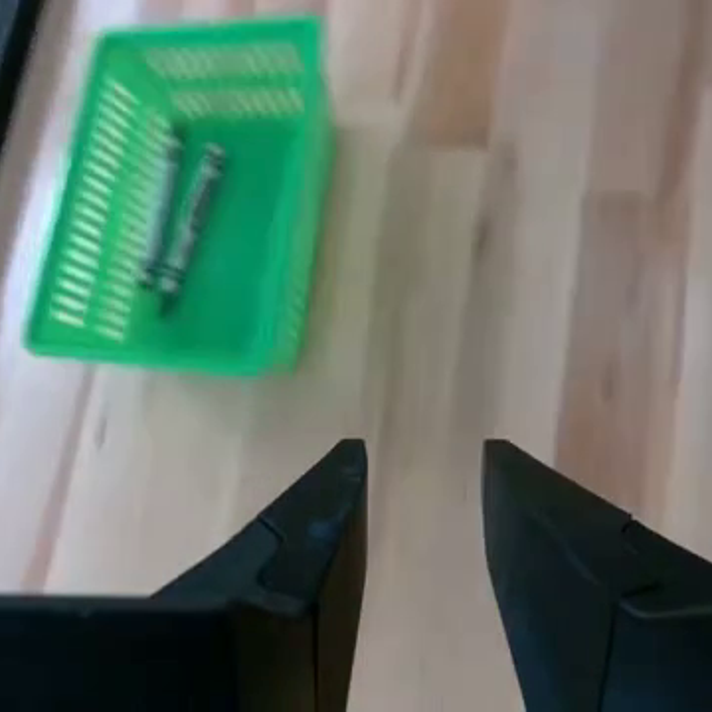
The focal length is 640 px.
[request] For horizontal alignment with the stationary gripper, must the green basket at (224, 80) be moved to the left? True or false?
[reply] false
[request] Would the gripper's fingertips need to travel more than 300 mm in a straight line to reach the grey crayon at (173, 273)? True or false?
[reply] false
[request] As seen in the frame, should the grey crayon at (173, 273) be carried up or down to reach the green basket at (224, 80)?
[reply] up
